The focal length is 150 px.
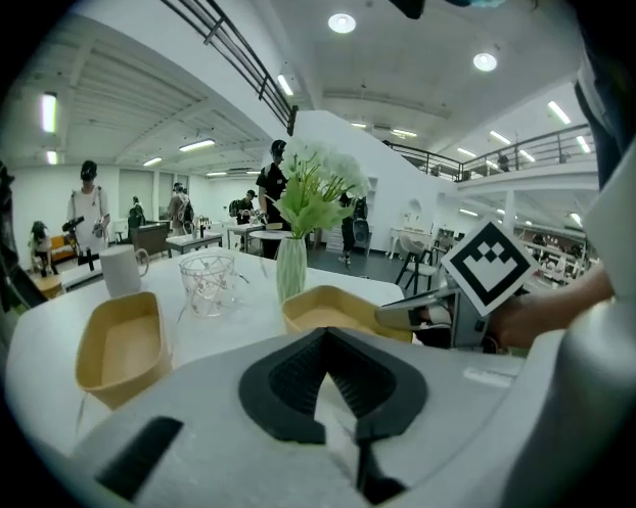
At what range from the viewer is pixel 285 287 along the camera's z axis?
0.262m

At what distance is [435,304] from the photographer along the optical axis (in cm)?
13.2

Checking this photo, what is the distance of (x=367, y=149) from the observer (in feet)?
10.636

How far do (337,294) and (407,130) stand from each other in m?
5.764

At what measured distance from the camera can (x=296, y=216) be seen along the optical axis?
0.749 ft

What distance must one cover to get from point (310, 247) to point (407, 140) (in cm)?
456.6

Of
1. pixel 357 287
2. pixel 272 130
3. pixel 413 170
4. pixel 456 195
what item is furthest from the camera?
pixel 456 195

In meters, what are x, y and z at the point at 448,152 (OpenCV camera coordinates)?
(4.359, -3.436, 3.684)

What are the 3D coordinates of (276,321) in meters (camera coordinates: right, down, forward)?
(-0.068, 0.110, 0.236)

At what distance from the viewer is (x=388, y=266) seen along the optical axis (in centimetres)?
300.3

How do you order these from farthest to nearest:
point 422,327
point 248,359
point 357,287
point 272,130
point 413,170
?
point 413,170
point 272,130
point 357,287
point 422,327
point 248,359

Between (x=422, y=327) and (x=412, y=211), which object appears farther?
(x=412, y=211)

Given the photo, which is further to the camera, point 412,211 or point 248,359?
point 412,211

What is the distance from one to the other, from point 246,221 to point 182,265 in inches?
127.16

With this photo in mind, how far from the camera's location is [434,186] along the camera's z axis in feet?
10.971

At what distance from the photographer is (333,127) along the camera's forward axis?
319.7 cm

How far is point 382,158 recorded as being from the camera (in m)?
3.261

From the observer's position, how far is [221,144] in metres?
3.216

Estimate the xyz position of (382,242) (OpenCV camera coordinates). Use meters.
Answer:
(1.613, -0.282, 3.661)

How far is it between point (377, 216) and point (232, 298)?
3.810 m

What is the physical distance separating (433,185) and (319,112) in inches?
138.46

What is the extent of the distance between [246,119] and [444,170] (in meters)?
5.792
